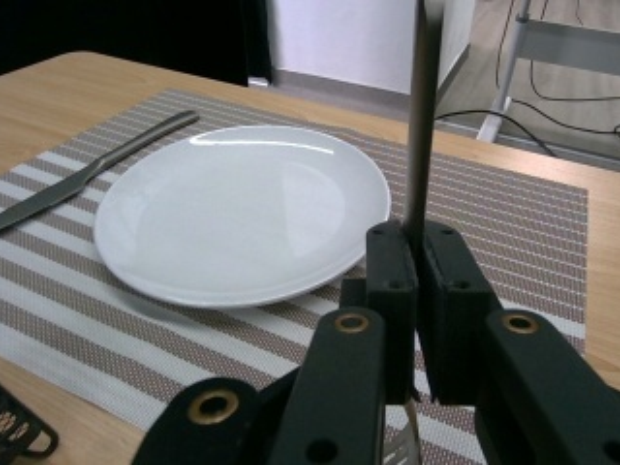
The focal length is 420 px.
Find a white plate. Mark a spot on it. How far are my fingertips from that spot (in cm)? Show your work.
Where the fingertips would meet: pixel (406, 256), depth ≈ 11.2 cm
White plate: pixel (235, 217), depth ≈ 30.4 cm
Forward = object depth - fingertip depth = 30.4 - 11.2 = 19.2 cm
Right of the fingertips ≈ -10.8 cm
Down from the fingertips ≈ -1.7 cm
Total distance = √(forward² + right² + down²) = √(19.2² + (-10.8)² + (-1.7)²) = 22.1 cm
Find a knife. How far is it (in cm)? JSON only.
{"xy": [70, 186], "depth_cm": 32.2}
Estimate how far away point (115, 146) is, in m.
0.378
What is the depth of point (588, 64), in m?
1.543
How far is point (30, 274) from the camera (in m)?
0.263
